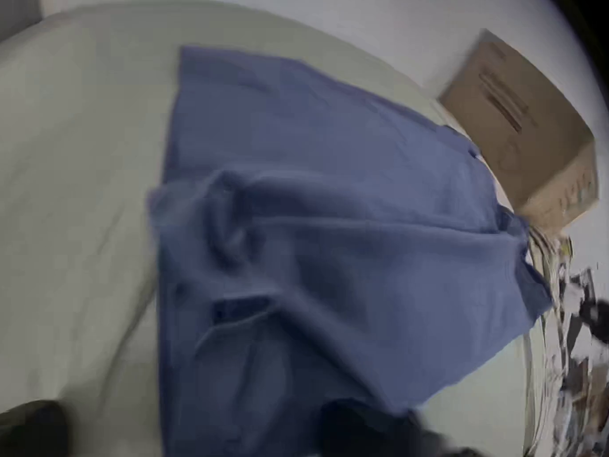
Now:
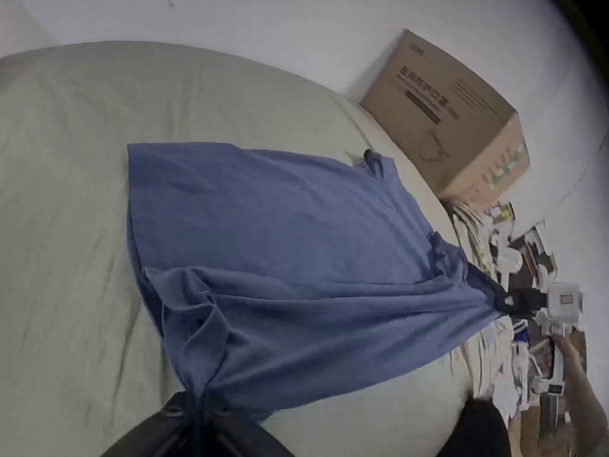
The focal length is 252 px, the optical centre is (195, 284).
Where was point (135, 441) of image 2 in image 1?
on the gripper
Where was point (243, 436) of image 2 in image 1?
on the gripper
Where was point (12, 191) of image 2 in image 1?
[20, 109]
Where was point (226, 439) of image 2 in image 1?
on the gripper
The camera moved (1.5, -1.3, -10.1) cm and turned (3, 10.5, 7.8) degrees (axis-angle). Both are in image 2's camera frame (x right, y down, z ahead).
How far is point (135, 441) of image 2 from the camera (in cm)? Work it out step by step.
Same point in image 1: it moves with the camera, so can't triangulate
Depth ≈ 6.7 cm
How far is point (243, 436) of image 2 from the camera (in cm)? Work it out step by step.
Same point in image 1: it moves with the camera, so can't triangulate
Depth ≈ 6.8 cm
